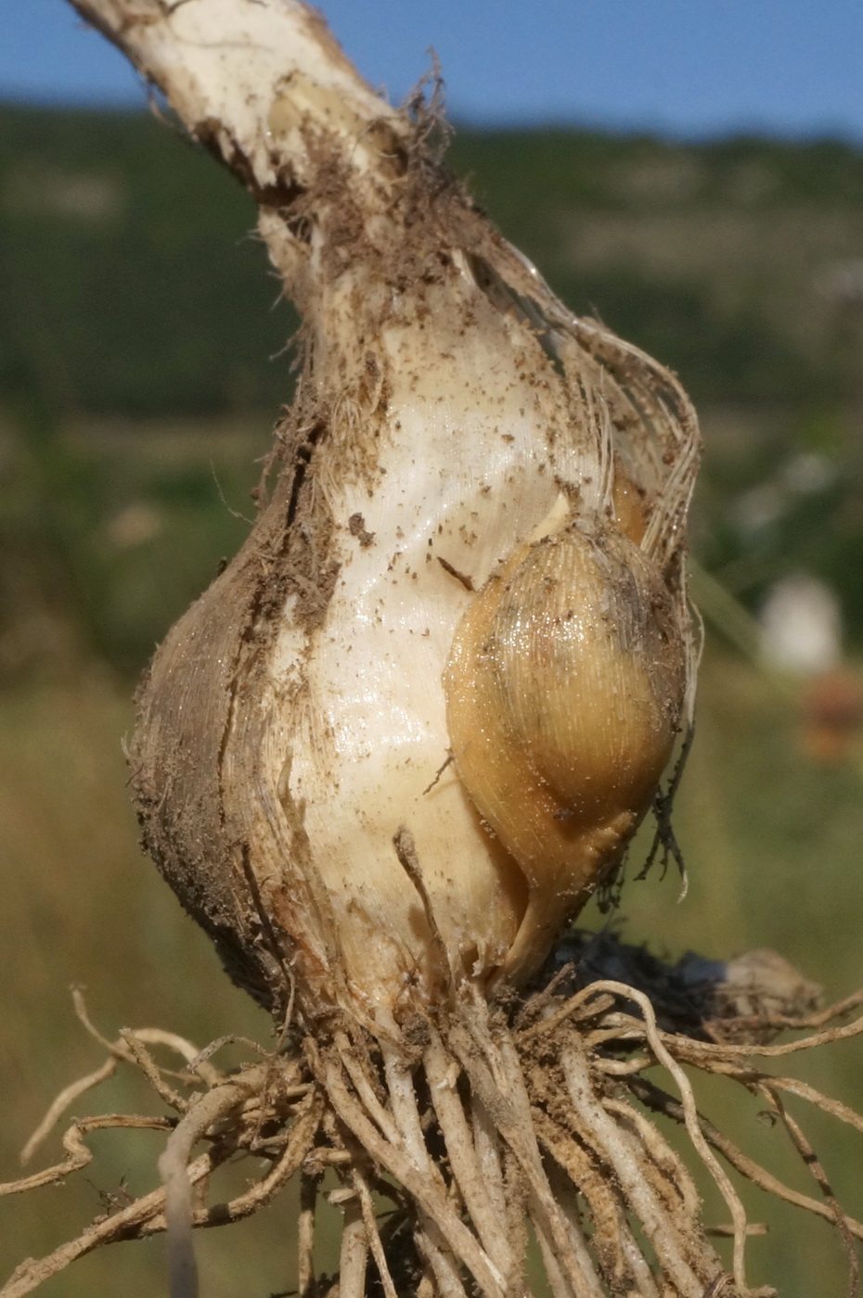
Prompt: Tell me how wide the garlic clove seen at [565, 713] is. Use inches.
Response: 0.5in

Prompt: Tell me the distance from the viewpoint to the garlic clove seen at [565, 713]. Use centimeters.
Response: 9.6cm

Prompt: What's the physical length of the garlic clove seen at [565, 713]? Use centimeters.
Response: 2.3cm

